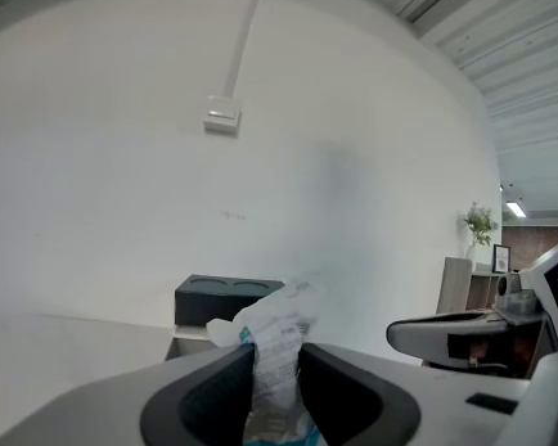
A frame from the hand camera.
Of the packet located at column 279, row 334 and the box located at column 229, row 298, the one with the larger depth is the box.
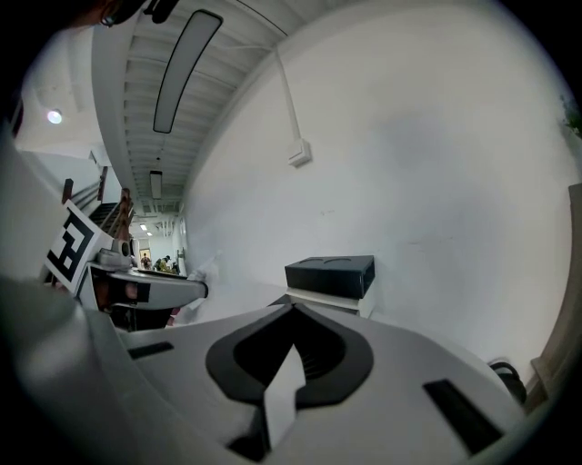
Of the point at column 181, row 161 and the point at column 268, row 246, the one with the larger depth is the point at column 181, row 161.
